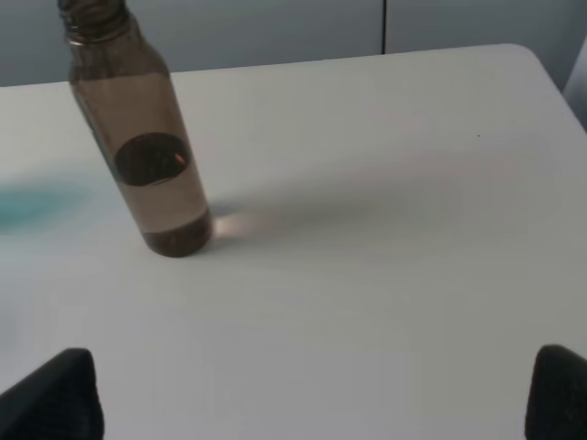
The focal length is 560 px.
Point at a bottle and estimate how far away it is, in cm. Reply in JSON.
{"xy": [138, 114], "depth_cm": 35.3}
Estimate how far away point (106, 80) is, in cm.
33.6
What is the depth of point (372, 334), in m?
0.402
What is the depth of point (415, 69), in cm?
61.8
